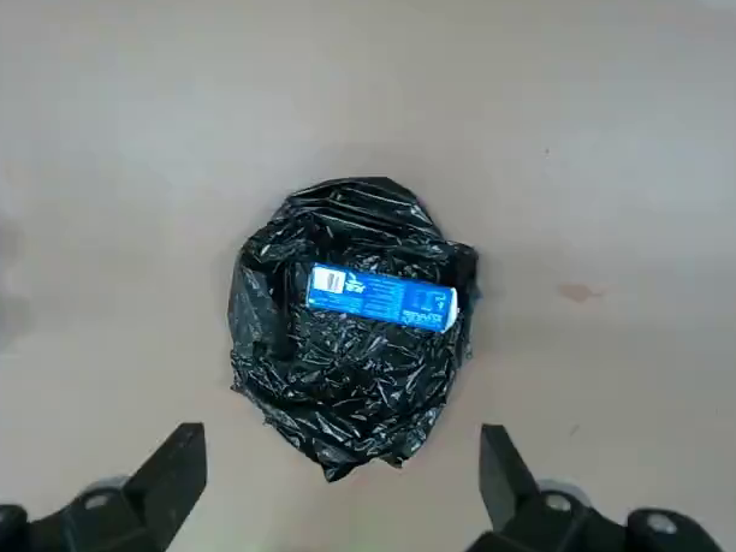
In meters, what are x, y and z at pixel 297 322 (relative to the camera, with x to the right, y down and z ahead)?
(-0.097, 0.065, 0.643)

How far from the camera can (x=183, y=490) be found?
0.411 ft

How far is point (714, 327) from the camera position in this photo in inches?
25.22

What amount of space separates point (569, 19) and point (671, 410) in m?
0.55

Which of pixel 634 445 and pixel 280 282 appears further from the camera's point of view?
pixel 634 445

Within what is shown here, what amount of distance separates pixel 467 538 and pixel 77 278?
0.68m

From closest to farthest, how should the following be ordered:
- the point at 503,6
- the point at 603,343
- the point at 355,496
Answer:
1. the point at 503,6
2. the point at 603,343
3. the point at 355,496

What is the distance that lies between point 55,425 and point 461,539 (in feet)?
2.06

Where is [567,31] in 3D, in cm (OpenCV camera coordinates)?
(24.9, -30.5, 58.1)

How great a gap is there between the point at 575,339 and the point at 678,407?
0.612 feet

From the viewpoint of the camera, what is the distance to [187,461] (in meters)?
0.13

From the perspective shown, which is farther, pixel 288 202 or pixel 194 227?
pixel 194 227

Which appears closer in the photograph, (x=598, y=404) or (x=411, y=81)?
(x=411, y=81)

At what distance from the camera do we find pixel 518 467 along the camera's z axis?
0.11 meters

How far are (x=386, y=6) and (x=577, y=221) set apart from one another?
36.9 cm

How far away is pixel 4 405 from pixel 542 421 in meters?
0.78

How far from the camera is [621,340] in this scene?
0.65 metres

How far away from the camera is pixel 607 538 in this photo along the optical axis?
93 millimetres

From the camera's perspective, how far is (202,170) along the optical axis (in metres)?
0.62

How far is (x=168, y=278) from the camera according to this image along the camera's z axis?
64.1 cm

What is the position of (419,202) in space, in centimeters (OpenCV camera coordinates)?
(6.6, -9.5, 60.5)

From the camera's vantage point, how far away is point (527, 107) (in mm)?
596

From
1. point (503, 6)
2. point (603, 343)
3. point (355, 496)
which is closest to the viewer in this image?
point (503, 6)
